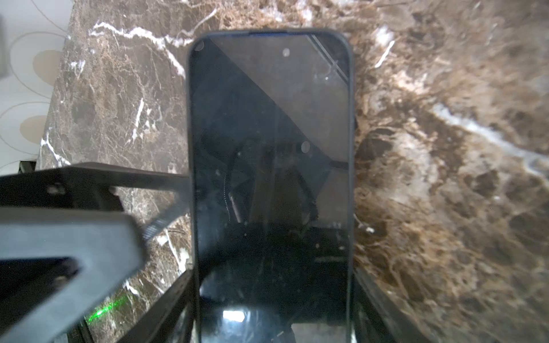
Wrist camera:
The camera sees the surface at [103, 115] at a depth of 21.9 centimeters.
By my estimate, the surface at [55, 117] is 28.4 centimeters from the camera.
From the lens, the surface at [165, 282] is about 16.5 centimeters away.
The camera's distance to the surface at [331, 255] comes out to 8.6 centimeters.
